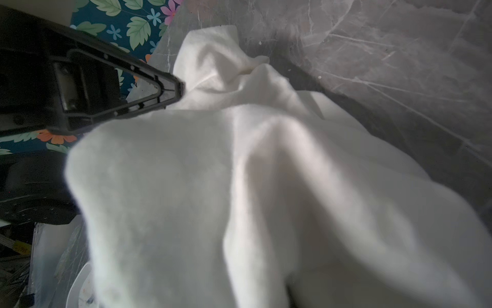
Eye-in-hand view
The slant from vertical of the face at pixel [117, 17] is 6 deg.
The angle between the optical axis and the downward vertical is 36 deg.
